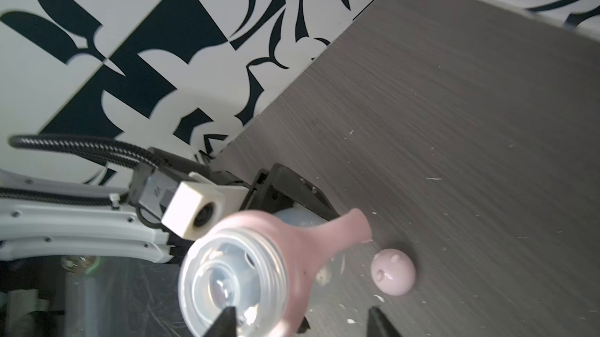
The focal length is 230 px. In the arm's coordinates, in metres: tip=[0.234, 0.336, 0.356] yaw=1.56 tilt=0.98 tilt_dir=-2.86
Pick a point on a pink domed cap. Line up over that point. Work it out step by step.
Pink domed cap: at (393, 269)
Where the gripper would land: (390, 310)
Error right in the image ≈ 0.015 m
Error up in the image ≈ 0.051 m
Image right, in the arm's axes = (cos(yaw), sin(yaw)) = (cos(1.56), sin(1.56)) = (0.011, 1.000)
Image up, in the arm's axes = (-sin(yaw), cos(yaw)) = (-1.000, 0.011)
Move = error right × image right + error up × image up = 0.015 × (0.011, 1.000) + 0.051 × (-1.000, 0.011) = (-0.051, 0.016) m
Target = tip + move = (0.234, 0.336) + (-0.051, 0.016) = (0.183, 0.352) m
Distance to move = √((-0.051)² + 0.016²) = 0.053 m
Already lined up (within 0.02 m)? 0.053 ≥ 0.02, so no
